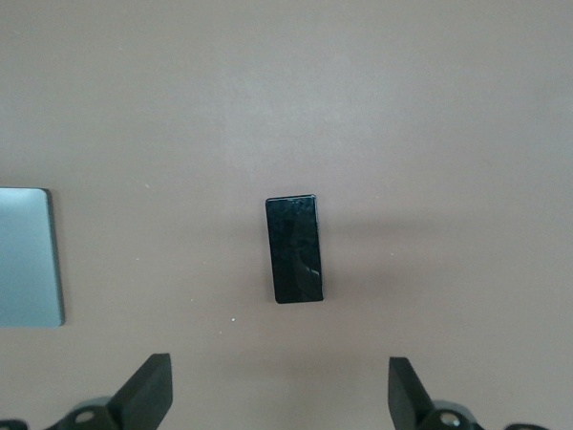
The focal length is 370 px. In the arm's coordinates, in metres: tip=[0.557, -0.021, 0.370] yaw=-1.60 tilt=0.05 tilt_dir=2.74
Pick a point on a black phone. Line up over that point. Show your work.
Black phone: pixel (291, 214)
Spot straight below the gripper: (302, 231)
Gap right in the picture ≈ -0.015 m
Gap up in the picture ≈ 0.025 m
Picture right, in the arm's axes = (cos(yaw), sin(yaw)) = (cos(-1.60), sin(-1.60)) = (-0.029, -1.000)
Picture up, in the arm's axes = (-sin(yaw), cos(yaw)) = (1.000, -0.029)
Move = gap right × picture right + gap up × picture up = -0.015 × (-0.029, -1.000) + 0.025 × (1.000, -0.029) = (0.025, 0.014) m
New position = tip + move = (0.557, -0.021) + (0.025, 0.014) = (0.582, -0.007) m
Length of the move = √(0.025² + 0.014²) = 0.029 m
Lined up before moving (within 0.02 m)? 0.029 ≥ 0.02, so no
